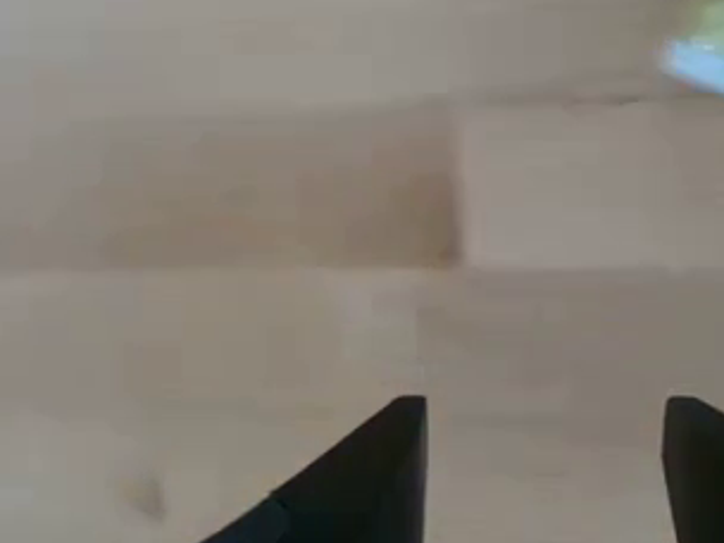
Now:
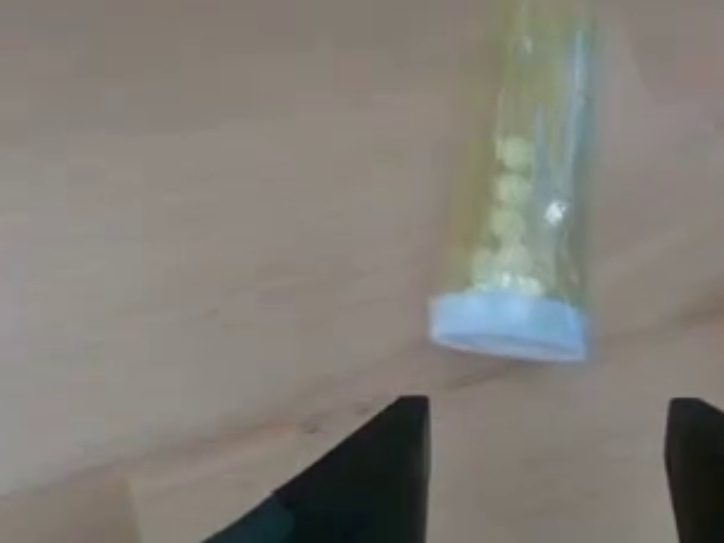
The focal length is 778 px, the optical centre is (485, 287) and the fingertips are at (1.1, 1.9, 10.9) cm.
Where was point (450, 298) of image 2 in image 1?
[678, 42]
